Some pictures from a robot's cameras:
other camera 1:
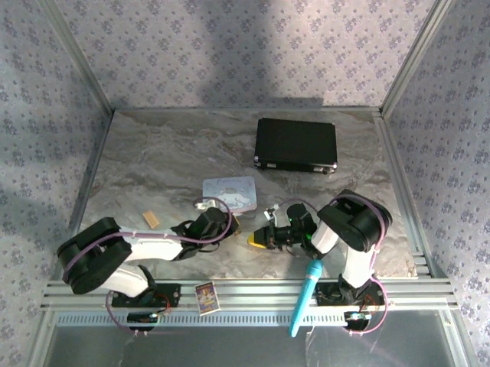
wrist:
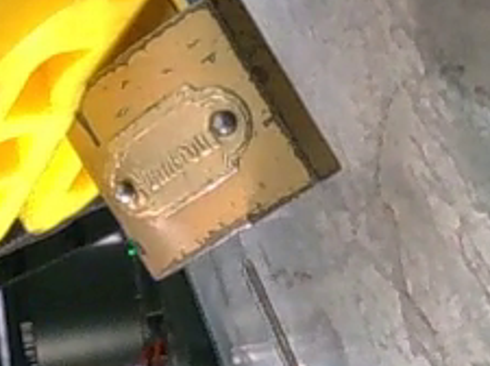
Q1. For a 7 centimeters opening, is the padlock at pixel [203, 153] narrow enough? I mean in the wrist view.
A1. Yes.

